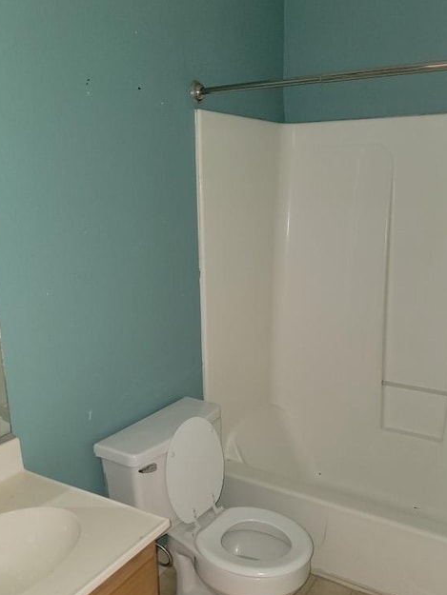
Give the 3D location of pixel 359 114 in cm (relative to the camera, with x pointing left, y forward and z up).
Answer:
(-64, 272, 86)

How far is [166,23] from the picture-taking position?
6.75 feet

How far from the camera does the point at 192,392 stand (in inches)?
95.0

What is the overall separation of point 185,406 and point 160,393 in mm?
108

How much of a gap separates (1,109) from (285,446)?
6.45 ft

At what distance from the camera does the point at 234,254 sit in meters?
2.52

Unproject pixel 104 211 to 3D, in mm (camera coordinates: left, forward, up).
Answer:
(382, 1875, 274)

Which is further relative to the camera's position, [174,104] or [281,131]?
[281,131]

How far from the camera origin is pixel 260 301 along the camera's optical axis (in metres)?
2.75

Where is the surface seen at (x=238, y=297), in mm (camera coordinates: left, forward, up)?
(-70, 2589, -1)

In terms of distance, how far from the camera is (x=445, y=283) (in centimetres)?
249

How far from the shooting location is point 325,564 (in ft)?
7.34

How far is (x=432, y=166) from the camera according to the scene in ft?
8.08

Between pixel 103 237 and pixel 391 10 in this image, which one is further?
pixel 391 10

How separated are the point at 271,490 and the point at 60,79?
1.63 metres

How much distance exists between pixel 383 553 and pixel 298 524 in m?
0.34

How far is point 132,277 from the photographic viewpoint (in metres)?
2.02

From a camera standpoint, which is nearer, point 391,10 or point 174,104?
point 174,104

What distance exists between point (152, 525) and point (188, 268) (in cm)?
115

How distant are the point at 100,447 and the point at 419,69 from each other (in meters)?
1.54

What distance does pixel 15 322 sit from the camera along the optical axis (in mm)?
1618
